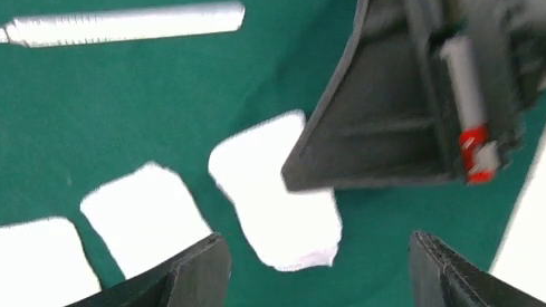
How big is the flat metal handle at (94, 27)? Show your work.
Physical size ≈ 11.0 cm
Opposite edges: (5, 35), (243, 16)
Apparent size = √((243 - 5)² + (35 - 16)²) = 239 px
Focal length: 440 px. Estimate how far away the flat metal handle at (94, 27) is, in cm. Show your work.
Distance = focal length × physical size / apparent size = 440 × 11.0 / 239 = 20.3 cm
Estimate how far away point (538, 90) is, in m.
0.143
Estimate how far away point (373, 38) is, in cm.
15.7
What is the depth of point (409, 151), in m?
0.174
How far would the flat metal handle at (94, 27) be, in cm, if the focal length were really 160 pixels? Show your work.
Distance = focal length × physical size / apparent size = 160 × 11.0 / 239 = 7.4 cm
